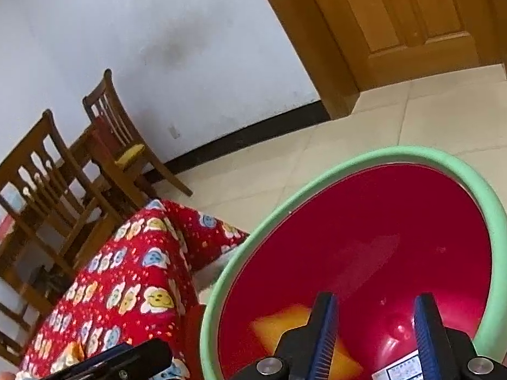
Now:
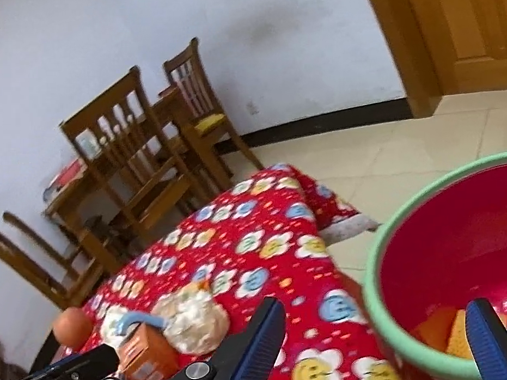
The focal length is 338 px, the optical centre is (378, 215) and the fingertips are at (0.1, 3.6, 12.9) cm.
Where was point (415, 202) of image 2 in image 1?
[262, 230]
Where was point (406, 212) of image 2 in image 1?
[253, 244]
